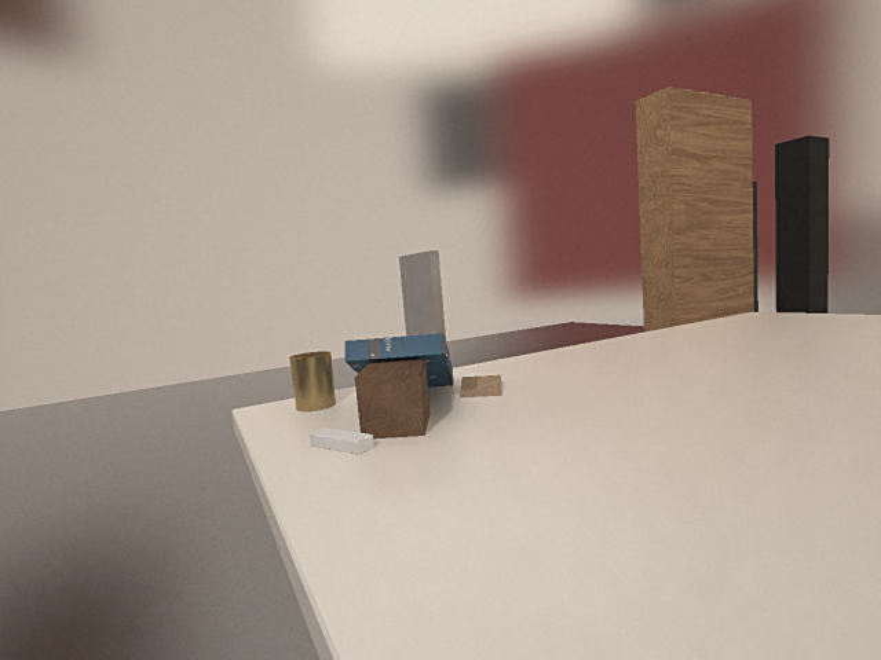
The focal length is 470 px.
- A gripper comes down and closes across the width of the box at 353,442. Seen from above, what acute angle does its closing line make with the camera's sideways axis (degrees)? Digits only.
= 57
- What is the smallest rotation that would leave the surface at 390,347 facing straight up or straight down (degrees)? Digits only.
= 65
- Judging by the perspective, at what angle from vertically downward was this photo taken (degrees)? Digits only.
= 84
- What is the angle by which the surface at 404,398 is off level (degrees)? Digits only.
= 90
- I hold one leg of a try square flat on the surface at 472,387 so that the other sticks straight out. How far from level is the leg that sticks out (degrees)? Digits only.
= 75
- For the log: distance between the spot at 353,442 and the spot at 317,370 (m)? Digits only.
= 0.184
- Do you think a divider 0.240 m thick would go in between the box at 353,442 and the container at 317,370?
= No
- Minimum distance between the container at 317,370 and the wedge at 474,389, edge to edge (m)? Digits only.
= 0.162
